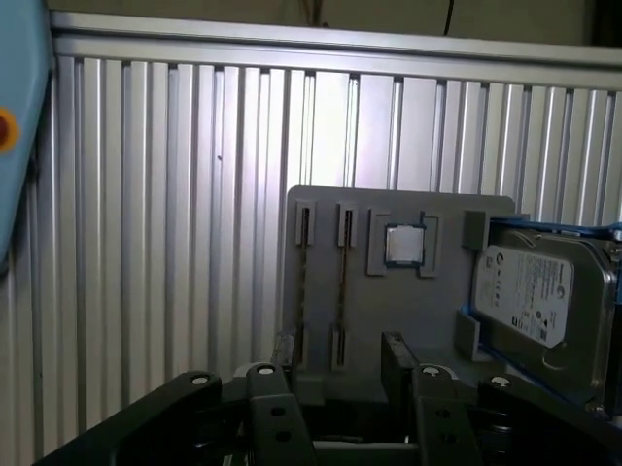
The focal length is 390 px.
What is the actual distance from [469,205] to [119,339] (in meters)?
0.342

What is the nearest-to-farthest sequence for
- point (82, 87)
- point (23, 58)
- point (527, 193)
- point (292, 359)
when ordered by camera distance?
1. point (292, 359)
2. point (23, 58)
3. point (82, 87)
4. point (527, 193)

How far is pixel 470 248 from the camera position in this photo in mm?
330

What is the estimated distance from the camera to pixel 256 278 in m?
0.351

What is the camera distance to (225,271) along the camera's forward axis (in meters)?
0.349

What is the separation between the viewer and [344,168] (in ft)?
1.128

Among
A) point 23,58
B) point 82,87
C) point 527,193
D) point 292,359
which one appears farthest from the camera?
point 527,193

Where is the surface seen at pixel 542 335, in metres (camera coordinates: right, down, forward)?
(0.153, 0.065, 0.252)

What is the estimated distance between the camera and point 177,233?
34.4 centimetres

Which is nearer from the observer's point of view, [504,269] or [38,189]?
[504,269]

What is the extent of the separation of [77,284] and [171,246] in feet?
0.307

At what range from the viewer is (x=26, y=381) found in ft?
1.153

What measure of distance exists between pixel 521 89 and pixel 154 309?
38.8 cm

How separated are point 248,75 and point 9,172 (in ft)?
0.687

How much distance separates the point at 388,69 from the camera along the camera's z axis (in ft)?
1.103

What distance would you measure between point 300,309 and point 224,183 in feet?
0.430

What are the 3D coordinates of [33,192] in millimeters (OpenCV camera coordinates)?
(-246, -40, 336)

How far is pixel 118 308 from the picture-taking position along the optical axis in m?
0.348

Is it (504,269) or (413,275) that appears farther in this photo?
(413,275)

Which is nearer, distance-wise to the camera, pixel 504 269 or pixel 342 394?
pixel 504 269

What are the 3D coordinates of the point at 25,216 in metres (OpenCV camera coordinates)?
(-0.254, -0.018, 0.338)

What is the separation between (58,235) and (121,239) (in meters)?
0.057

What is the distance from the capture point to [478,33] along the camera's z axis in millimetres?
351
